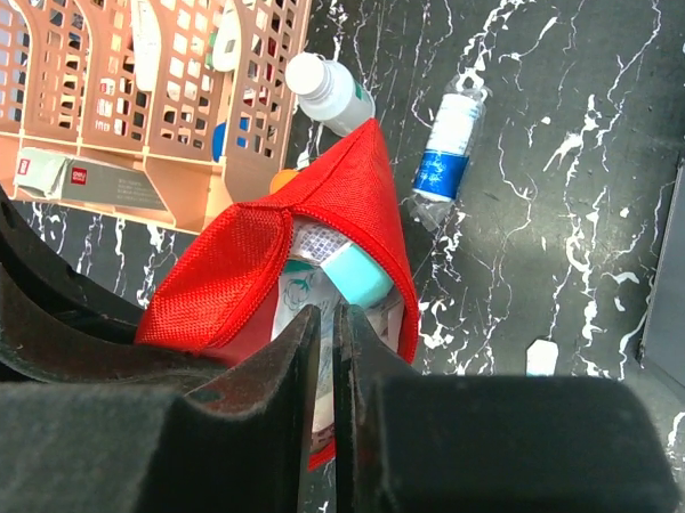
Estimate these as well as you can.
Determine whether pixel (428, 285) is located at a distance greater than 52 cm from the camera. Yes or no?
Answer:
no
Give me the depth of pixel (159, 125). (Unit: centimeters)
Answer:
38.7 cm
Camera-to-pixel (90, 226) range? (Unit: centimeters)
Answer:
52.9 cm
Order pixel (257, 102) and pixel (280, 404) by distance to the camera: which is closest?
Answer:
pixel (280, 404)
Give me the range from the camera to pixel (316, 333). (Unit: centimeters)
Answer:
13.5 cm
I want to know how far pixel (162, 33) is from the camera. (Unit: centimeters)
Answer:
37.2 cm
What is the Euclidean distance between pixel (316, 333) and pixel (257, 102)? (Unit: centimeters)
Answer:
29.1 cm
